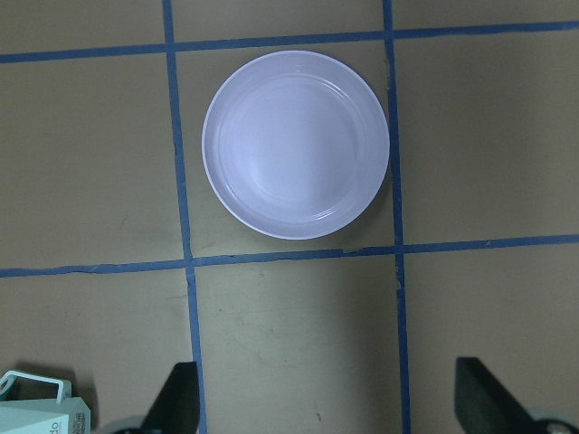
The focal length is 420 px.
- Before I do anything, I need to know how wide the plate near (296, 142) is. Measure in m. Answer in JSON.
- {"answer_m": 0.201}
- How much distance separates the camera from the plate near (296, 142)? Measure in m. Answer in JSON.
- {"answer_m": 0.469}
